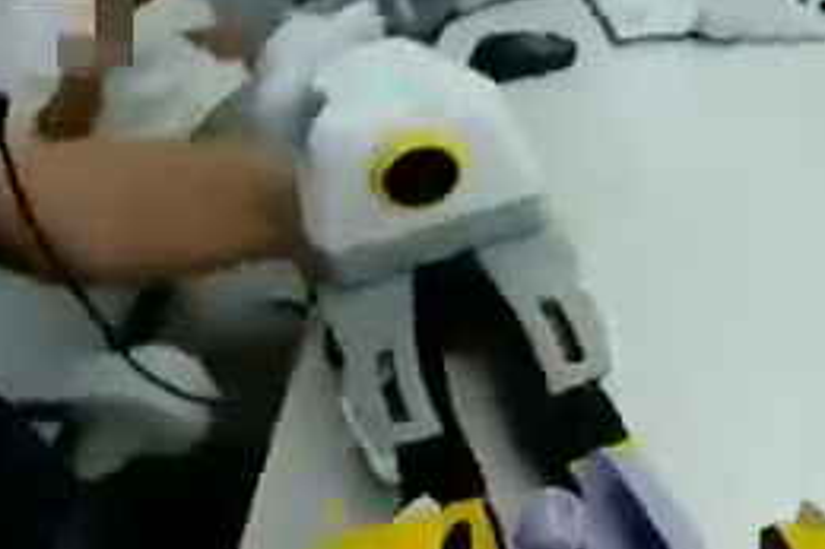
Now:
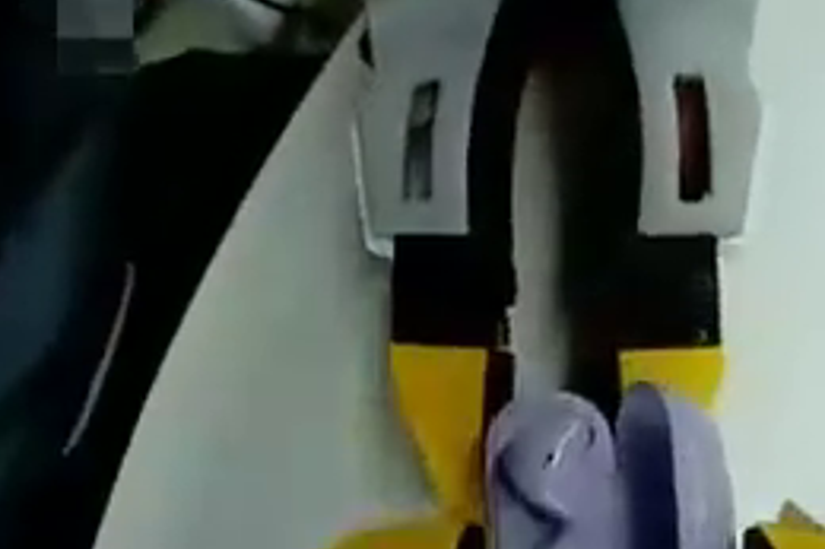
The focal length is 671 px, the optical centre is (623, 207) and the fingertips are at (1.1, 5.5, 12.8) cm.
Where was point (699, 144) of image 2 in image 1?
[567, 331]
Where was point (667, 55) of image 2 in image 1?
[527, 288]
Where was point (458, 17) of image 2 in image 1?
[389, 304]
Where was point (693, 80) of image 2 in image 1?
[550, 299]
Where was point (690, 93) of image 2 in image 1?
[550, 306]
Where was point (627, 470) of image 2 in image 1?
[606, 510]
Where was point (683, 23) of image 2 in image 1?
[530, 268]
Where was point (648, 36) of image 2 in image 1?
[511, 281]
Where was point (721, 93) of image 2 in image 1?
[570, 301]
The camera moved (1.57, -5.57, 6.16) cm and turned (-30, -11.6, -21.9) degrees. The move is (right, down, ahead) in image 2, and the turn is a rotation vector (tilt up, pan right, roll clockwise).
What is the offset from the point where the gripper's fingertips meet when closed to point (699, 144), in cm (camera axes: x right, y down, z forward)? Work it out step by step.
In image 1: (567, 331)
Lens distortion: small
Without the rotation = (567, 331) rotated by (30, 11.6, 21.9) degrees = (730, -28)
Parallax in y = -28 - 144 = -172 px
Pixels from centre = -28 - 207 = -235 px
Depth = (focal length * move down - pixels from centre * move ahead) / parallax = (671 * (-5.57) - (-235) * 6.16) / (-172) = (-3737.47 - (-1447.6)) / (-172) = -2289.87 / (-172) = 13.3 cm
Right of the camera = (x - centre x) * depth / focal length = (699 - 623) * 13.3 / 671 = 1.5 cm
Down from the camera = (y - centre y) * depth / focal length = (144 - 207) * 13.3 / 671 = -1.2 cm
Offset = (right, down, depth) - fingertips = (1.5, -1.2, 13.3) - (1.1, 5.5, 12.8) = (0.4, -6.7, 0.5) cm
Between the fingers? no
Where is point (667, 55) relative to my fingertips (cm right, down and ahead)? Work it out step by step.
In image 1: (527, 288)
Lens distortion: small
Without the rotation = (527, 288) rotated by (30, 11.6, 21.9) degrees = (708, -90)
Parallax in y = -90 - 55 = -145 px
Pixels from centre = -90 - 207 = -297 px
Depth = (focal length * move down - pixels from centre * move ahead) / parallax = (671 * (-5.57) - (-297) * 6.16) / (-145) = (-3737.47 - (-1829.52)) / (-145) = -1907.95 / (-145) = 13.2 cm
Right of the camera = (x - centre x) * depth / focal length = (667 - 623) * 13.2 / 671 = 0.9 cm
Down from the camera = (y - centre y) * depth / focal length = (55 - 207) * 13.2 / 671 = -3.0 cm
Offset = (right, down, depth) - fingertips = (0.9, -3.0, 13.2) - (1.1, 5.5, 12.8) = (-0.2, -8.5, 0.4) cm
Between the fingers? no
